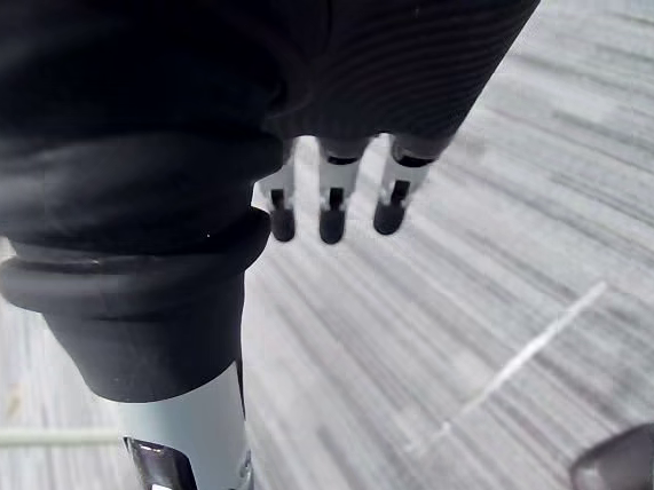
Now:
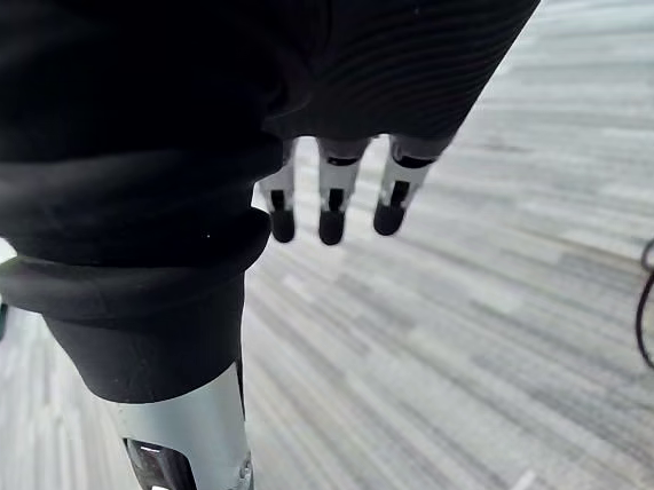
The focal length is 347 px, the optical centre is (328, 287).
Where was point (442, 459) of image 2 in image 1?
[506, 279]
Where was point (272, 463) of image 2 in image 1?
[332, 299]
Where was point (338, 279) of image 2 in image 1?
hidden
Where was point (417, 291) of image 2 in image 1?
[481, 115]
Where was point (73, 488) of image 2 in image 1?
hidden
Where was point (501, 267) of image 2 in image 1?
[588, 71]
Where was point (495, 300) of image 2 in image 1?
[578, 112]
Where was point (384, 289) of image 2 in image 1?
hidden
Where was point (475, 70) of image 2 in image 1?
on the gripper
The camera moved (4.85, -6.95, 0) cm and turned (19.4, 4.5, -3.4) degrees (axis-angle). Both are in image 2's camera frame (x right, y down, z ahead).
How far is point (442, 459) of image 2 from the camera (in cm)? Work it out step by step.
Same point in image 1: (506, 279)
Lens distortion: small
With the camera's turn undone = (506, 279) rotated by (-19.4, -4.5, 3.4) degrees = (478, 409)
Shift in y = 409 - 459 = -50 px
Pixels from centre = 409 - 287 = 122 px
Depth = (focal length * move down - pixels from centre * move ahead) / shift = (347 * (-6.95) - 122 * 0) / (-50) = (-2411.65 - 0) / (-50) = -2411.65 / (-50) = 48.2 cm
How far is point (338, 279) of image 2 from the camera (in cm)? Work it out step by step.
Same point in image 1: hidden, so can't triangulate
Estimated depth: about 79.7 cm
